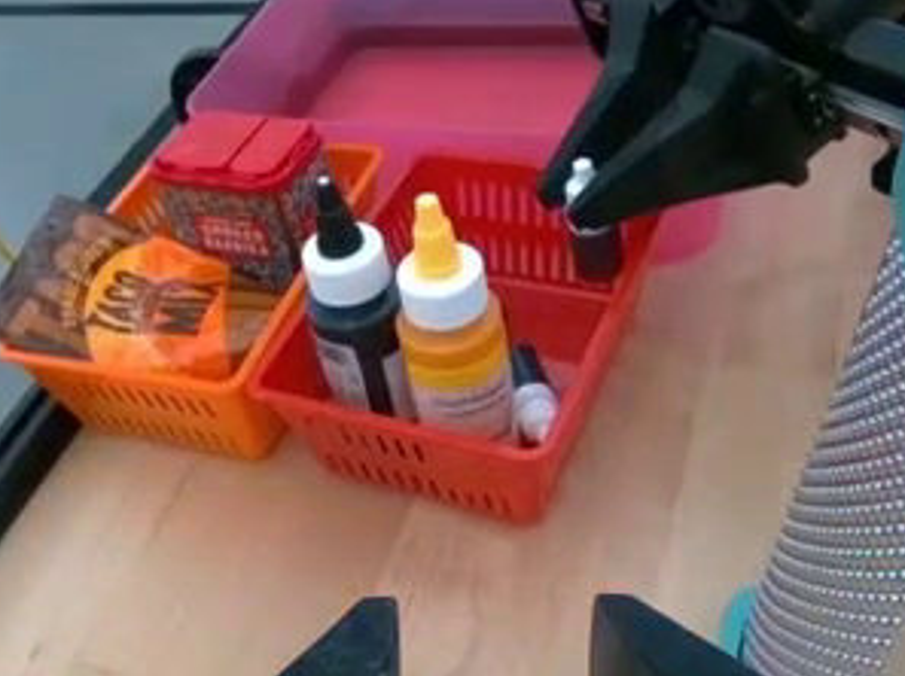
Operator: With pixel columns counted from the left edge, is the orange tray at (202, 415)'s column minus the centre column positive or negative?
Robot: negative
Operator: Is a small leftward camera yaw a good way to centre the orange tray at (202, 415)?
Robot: yes
